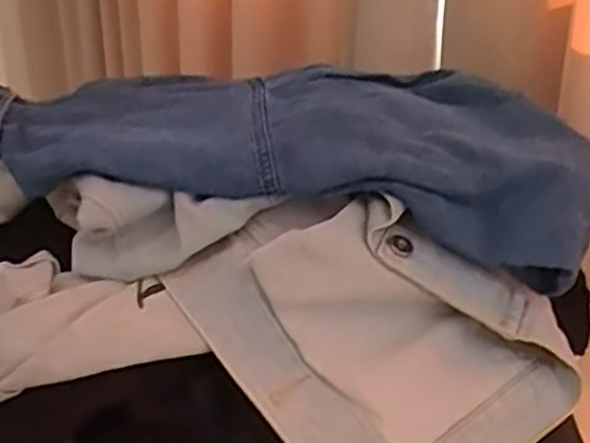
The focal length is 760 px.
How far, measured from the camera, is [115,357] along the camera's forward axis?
0.46 metres

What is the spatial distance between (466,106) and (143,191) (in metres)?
0.27

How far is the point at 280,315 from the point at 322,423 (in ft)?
0.25

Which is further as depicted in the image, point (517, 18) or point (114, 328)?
point (517, 18)

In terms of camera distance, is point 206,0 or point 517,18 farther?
point 206,0

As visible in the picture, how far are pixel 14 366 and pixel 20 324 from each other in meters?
0.03

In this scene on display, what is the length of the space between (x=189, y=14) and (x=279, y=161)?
2.032 feet

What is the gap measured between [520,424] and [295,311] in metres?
0.16

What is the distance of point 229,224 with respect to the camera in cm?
50.4

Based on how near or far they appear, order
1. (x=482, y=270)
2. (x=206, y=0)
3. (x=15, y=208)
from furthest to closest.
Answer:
(x=206, y=0)
(x=15, y=208)
(x=482, y=270)

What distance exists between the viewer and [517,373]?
1.597 ft

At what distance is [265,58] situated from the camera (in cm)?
104.7

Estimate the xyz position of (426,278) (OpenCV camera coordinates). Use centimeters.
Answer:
(8.6, 3.7, 49.4)

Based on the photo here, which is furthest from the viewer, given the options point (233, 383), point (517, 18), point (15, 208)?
point (517, 18)

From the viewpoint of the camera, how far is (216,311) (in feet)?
1.60

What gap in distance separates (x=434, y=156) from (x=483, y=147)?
0.04 m

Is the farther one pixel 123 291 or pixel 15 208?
pixel 15 208

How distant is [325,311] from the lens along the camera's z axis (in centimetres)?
48.2

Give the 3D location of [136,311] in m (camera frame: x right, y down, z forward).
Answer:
(-0.100, 0.056, 0.478)

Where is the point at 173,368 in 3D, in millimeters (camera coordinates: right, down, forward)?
(-74, 89, 461)

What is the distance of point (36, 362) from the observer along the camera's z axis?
1.514 ft

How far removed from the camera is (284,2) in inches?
38.70

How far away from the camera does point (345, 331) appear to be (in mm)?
481
